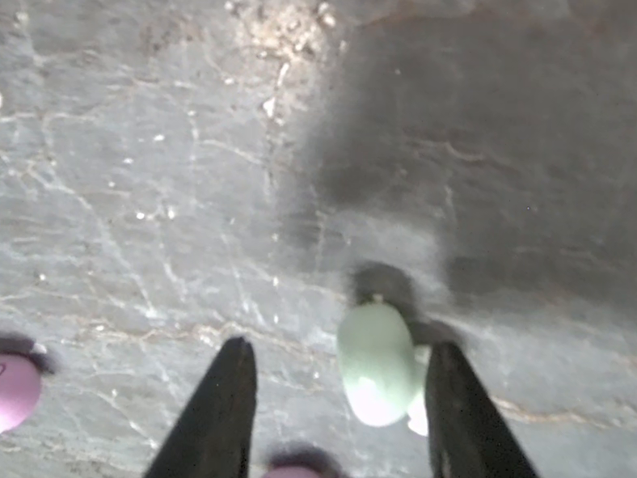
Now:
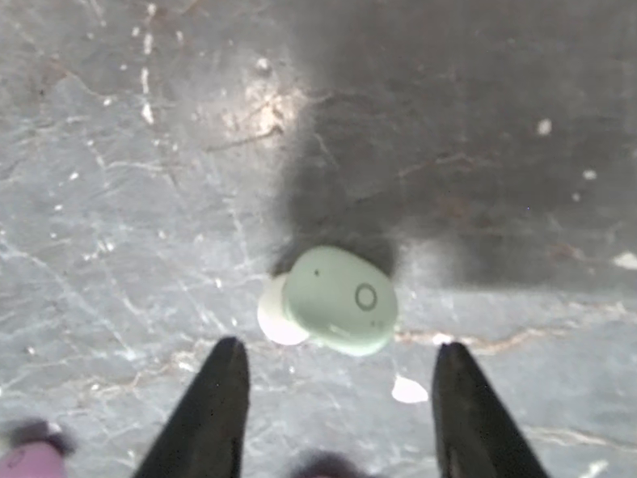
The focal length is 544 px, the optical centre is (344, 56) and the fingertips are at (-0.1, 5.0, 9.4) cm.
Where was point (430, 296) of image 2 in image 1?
[489, 359]
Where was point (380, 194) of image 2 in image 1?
[486, 260]
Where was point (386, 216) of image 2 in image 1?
[483, 280]
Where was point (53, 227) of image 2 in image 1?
[114, 177]
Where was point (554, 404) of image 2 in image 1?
[561, 476]
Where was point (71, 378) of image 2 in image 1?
[77, 313]
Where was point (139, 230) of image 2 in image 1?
[210, 209]
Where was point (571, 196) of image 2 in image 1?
out of view
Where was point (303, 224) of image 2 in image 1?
[391, 260]
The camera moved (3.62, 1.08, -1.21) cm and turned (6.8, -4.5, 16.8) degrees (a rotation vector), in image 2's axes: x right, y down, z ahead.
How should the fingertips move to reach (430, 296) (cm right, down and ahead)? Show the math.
Match in image 1: (489, 359)
Lens distortion: small
With the camera's turn undone = (489, 359) rotated by (-6.8, 4.5, -16.8) degrees = (649, 391)
Parallax in x = 649 - 430 = 219 px
Pixels from centre = 649 - 344 = 305 px
Depth = (focal length * move right - pixels from centre * move ahead) / parallax = (544 * 3.62 - 305 * (-1.21)) / 219 = (1969.28 - (-369.05)) / 219 = 2338.33 / 219 = 10.7 cm
Right of the camera ~ 1.7 cm
Down from the camera ~ 4.4 cm
Offset = (right, down, depth) - fingertips = (1.7, 4.4, 10.7) - (-0.1, 5.0, 9.4) = (1.8, -0.6, 1.3) cm
Between the fingers? maybe
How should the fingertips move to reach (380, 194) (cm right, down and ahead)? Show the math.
Match in image 1: (486, 260)
Lens distortion: small
With the camera's turn undone = (486, 260) rotated by (-6.8, 4.5, -16.8) degrees = (608, 282)
Parallax in x = 608 - 380 = 228 px
Pixels from centre = 608 - 344 = 264 px
Depth = (focal length * move right - pixels from centre * move ahead) / parallax = (544 * 3.62 - 264 * (-1.21)) / 228 = (1969.28 - (-319.44)) / 228 = 2288.72 / 228 = 10.0 cm
Right of the camera = (x - centre x) * depth / focal length = (380 - 344) * 10.0 / 544 = 0.7 cm
Down from the camera = (y - centre y) * depth / focal length = (194 - 56) * 10.0 / 544 = 2.5 cm
Offset = (right, down, depth) - fingertips = (0.7, 2.5, 10.0) - (-0.1, 5.0, 9.4) = (0.8, -2.5, 0.6) cm
Between the fingers? no
